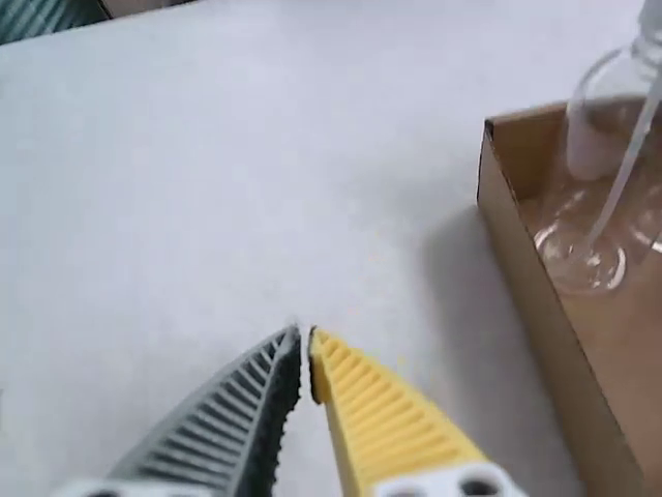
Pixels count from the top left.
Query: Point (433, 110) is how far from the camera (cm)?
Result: 28.1 centimeters.
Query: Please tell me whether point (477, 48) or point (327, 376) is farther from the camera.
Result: Point (477, 48).
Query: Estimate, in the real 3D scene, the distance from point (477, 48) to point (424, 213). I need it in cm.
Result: 14.0 centimeters.
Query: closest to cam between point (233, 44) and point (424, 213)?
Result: Point (424, 213).
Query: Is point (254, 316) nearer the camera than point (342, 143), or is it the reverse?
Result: Point (254, 316).
